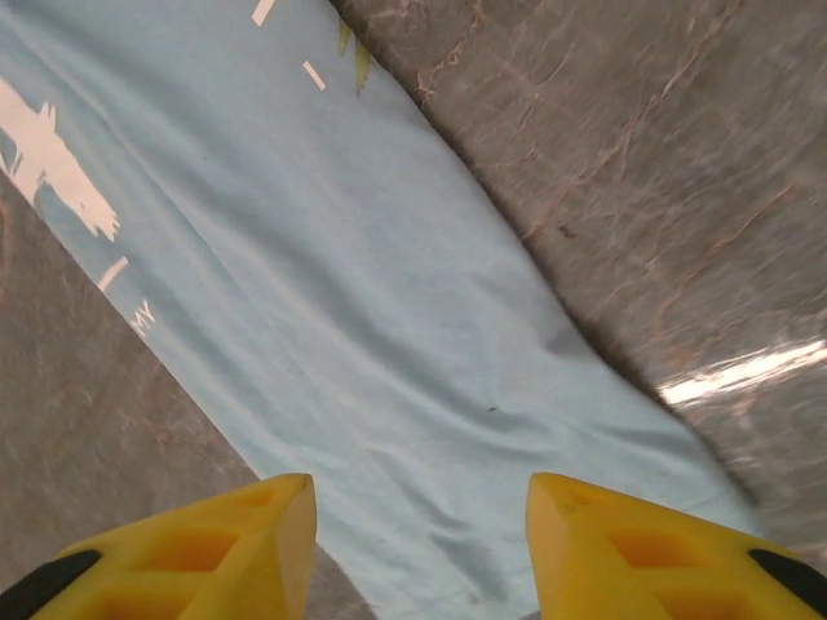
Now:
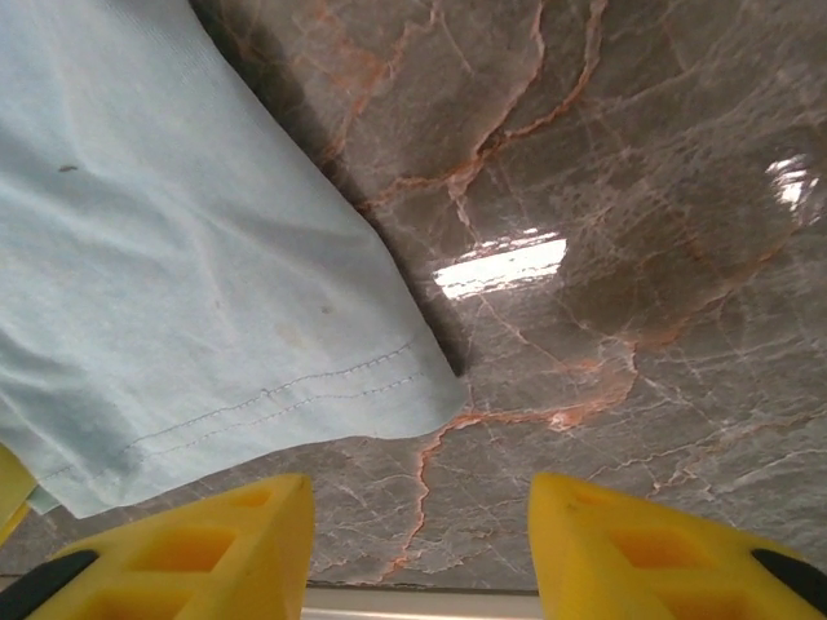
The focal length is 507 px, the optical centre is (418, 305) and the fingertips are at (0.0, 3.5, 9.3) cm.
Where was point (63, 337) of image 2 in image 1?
[471, 506]
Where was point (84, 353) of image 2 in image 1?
[481, 515]
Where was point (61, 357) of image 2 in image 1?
[466, 518]
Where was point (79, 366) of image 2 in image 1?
[475, 524]
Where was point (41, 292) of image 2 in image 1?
[468, 480]
